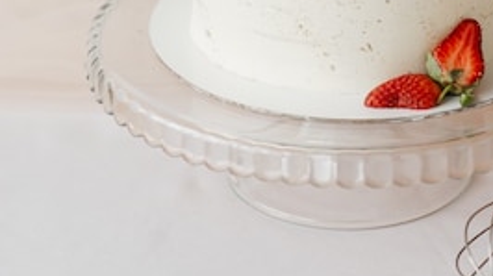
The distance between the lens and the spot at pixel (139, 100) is 118.1 cm.
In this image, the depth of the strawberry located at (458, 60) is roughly 119.4 cm.
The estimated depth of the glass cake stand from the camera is 113.7 cm.
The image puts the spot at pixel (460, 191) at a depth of 120.4 cm.
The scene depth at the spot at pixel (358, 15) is 119.8 cm.
